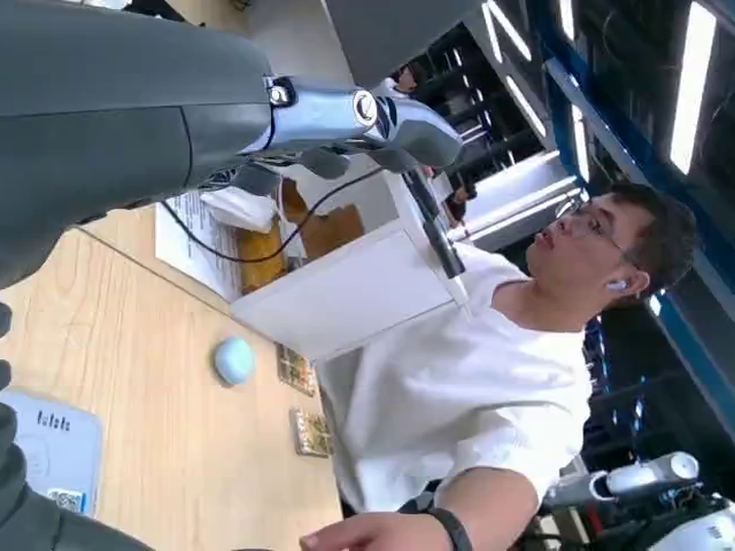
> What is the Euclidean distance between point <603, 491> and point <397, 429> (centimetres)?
146.2 centimetres
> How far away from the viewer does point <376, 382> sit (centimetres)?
79.5 centimetres
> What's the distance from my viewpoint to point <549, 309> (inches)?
30.1 inches
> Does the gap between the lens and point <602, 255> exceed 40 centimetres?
yes
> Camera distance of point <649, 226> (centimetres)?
71.1 centimetres
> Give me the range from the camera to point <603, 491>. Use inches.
72.7 inches
